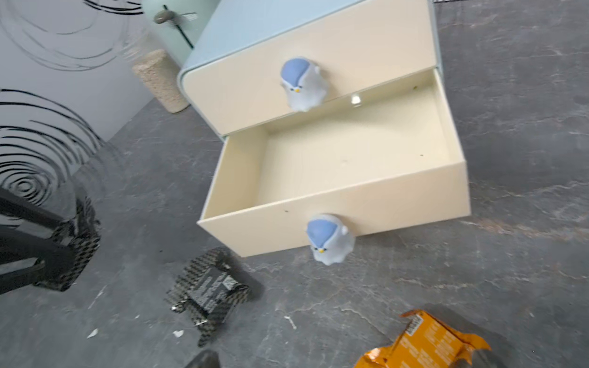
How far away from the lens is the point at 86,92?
706mm

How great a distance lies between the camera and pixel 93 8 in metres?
0.685

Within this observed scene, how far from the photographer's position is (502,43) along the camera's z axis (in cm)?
33.2

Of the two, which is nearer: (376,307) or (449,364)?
(449,364)

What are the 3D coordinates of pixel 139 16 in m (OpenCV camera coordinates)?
(-0.320, -0.334, 0.736)

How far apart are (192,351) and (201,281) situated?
0.054 meters

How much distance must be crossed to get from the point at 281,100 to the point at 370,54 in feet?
0.227

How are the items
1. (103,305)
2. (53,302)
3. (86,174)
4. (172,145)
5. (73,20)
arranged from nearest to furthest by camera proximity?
(103,305)
(53,302)
(172,145)
(86,174)
(73,20)

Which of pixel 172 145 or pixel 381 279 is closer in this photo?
pixel 381 279

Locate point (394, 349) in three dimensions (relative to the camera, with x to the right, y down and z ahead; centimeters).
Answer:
(6.6, 10.1, 20.0)

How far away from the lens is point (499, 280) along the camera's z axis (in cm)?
20.3

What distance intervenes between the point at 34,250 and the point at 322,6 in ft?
0.773

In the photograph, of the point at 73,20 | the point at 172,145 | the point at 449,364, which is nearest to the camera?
the point at 449,364

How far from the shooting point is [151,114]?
66.7 cm

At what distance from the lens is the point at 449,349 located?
18.2 centimetres

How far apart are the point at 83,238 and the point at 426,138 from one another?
25.7 cm

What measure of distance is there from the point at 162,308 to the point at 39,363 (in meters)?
0.153

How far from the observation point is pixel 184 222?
1.349 ft

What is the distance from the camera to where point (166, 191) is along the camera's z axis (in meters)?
0.475

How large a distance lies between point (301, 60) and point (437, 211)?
0.120 meters

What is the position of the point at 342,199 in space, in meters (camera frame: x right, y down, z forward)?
(0.030, 0.008, 0.187)

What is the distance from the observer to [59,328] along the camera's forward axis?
1.323 ft

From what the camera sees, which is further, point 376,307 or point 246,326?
point 246,326
